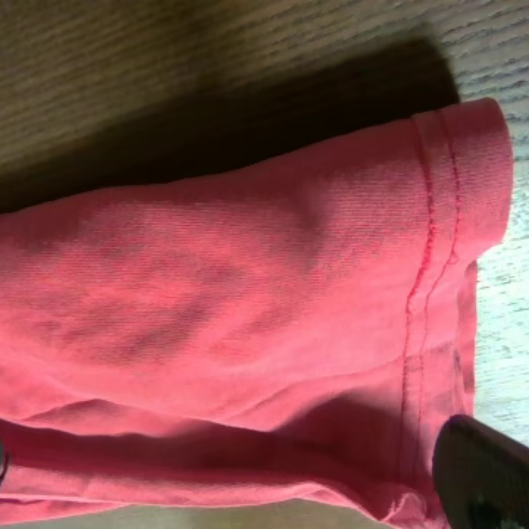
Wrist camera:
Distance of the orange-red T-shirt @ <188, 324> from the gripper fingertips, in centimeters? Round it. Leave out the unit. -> 5
